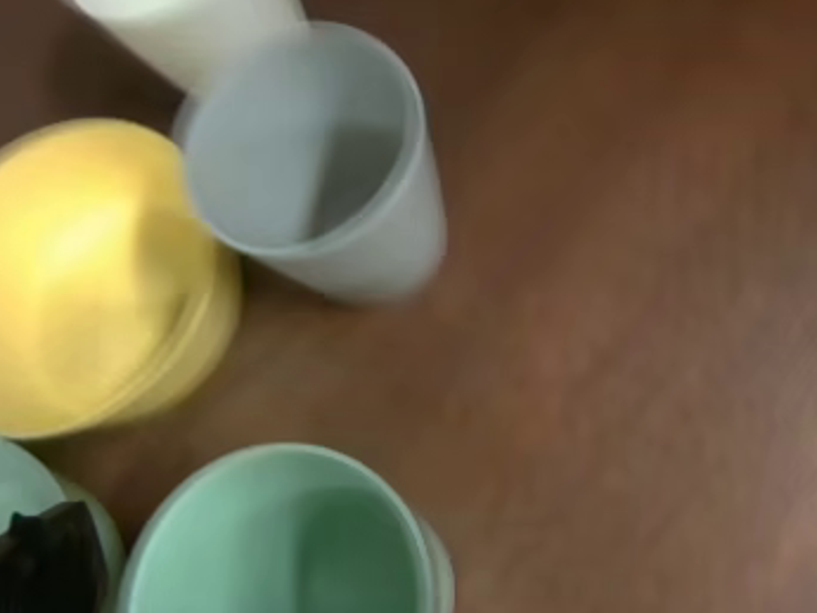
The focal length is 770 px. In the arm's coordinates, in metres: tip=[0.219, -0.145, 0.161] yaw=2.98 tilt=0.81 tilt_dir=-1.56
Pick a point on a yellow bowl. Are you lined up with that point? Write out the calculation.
Yellow bowl: at (79, 278)
Going straight down, the gripper lands at: (561, 553)
Gap right in the picture ≈ -0.199 m
Gap up in the picture ≈ 0.106 m
Picture right, in the arm's axes = (cos(yaw), sin(yaw)) = (cos(2.98), sin(2.98)) = (-0.987, 0.161)
Picture up, in the arm's axes = (-sin(yaw), cos(yaw)) = (-0.161, -0.987)
Move = gap right × picture right + gap up × picture up = -0.199 × (-0.987, 0.161) + 0.106 × (-0.161, -0.987) = (0.179, -0.137) m
Goal = tip + move = (0.219, -0.145) + (0.179, -0.137) = (0.398, -0.282) m
Length of the move = √(0.179² + (-0.137)²) = 0.225 m
Lined up (within 0.02 m)? 0.225 ≥ 0.02, so no
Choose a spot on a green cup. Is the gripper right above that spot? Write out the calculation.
Green cup: at (290, 581)
Going straight down, the gripper lands at: (561, 553)
Gap right in the picture ≈ -0.089 m
Gap up in the picture ≈ -0.009 m
Picture right, in the arm's axes = (cos(yaw), sin(yaw)) = (cos(2.98), sin(2.98)) = (-0.987, 0.161)
Picture up, in the arm's axes = (-sin(yaw), cos(yaw)) = (-0.161, -0.987)
Move = gap right × picture right + gap up × picture up = -0.089 × (-0.987, 0.161) + (-0.009) × (-0.161, -0.987) = (0.089, -0.005) m
Goal = tip + move = (0.219, -0.145) + (0.089, -0.005) = (0.308, -0.150) m
Length of the move = √(0.089² + (-0.005)²) = 0.089 m
Lined up (within 0.02 m)? 0.089 ≥ 0.02, so no
